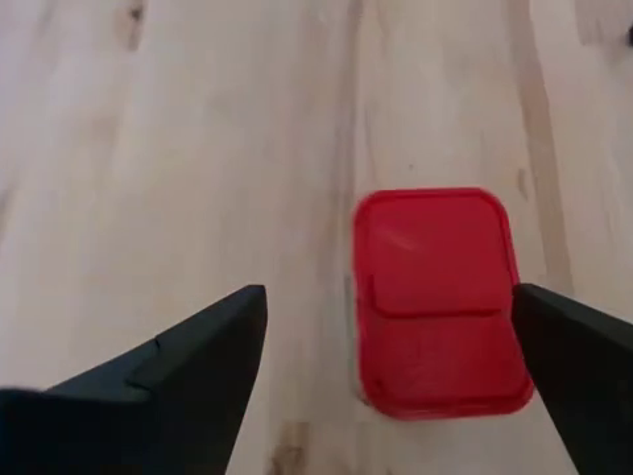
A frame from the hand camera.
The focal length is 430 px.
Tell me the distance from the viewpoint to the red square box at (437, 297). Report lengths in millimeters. The photo places the red square box at (437, 297) at a depth of 113 millimetres.
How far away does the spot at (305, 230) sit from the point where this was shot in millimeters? The range from the camera to the spot at (305, 230) is 214 millimetres.
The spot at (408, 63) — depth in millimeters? The spot at (408, 63) has a depth from the camera of 246 millimetres.
